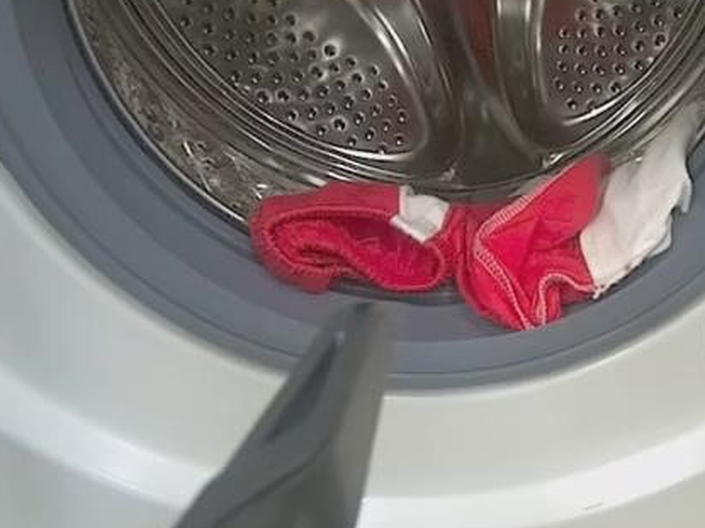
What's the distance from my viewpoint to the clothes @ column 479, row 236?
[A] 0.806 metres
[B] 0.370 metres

[B]

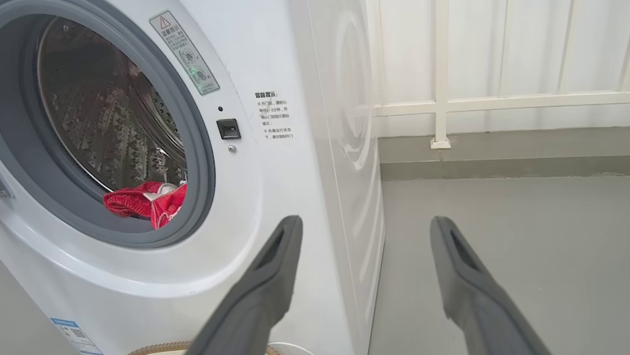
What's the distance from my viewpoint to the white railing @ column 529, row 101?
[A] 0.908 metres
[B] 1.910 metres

[A]

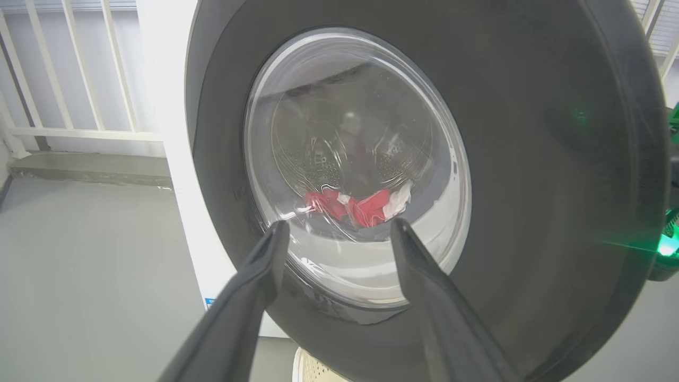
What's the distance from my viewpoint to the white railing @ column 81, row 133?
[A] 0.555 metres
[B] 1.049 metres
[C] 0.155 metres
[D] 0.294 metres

[B]

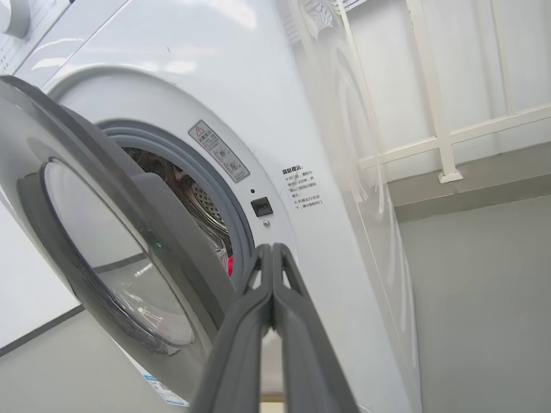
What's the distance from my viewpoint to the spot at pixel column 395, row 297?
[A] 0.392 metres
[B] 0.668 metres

[A]

